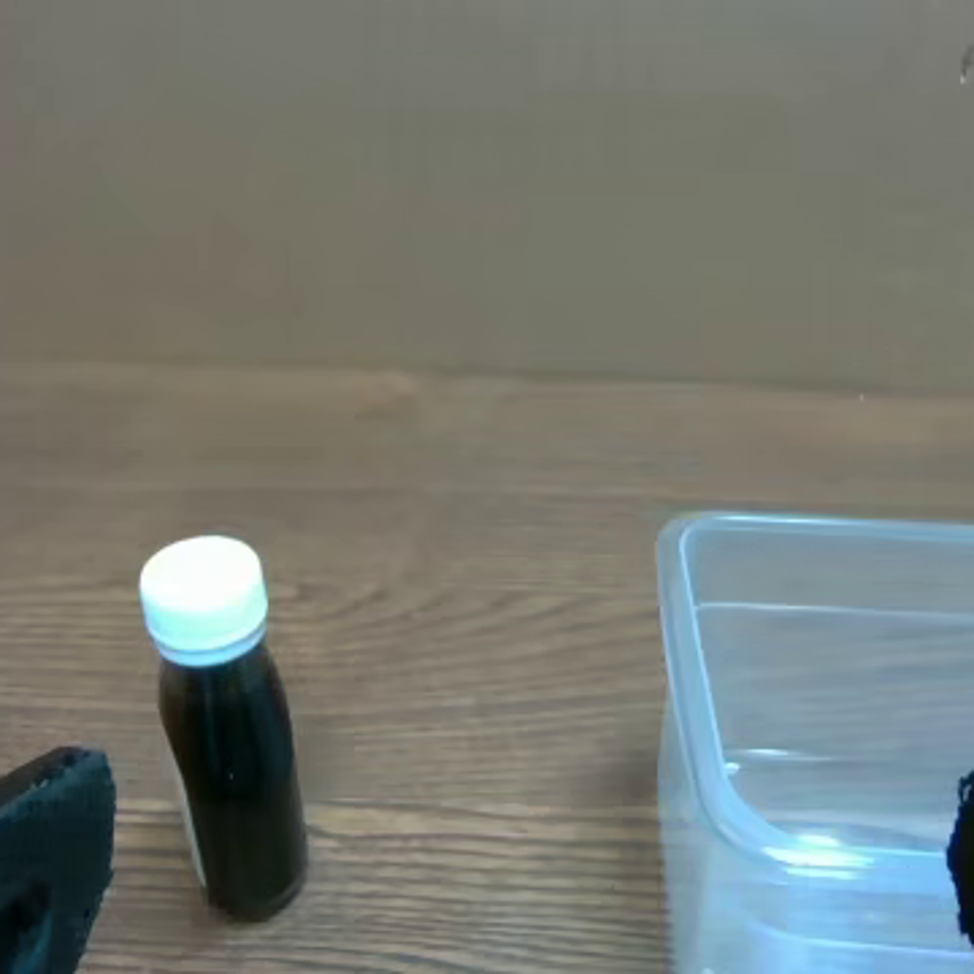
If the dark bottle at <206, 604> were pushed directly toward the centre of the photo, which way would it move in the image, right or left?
Right.
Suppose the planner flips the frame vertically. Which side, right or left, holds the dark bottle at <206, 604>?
Left.
